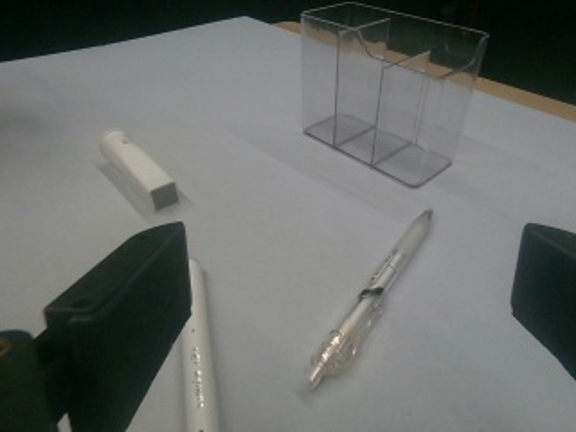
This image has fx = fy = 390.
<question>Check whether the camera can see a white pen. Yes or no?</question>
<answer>yes</answer>
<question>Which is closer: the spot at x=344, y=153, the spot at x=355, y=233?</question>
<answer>The spot at x=355, y=233, it seems.</answer>
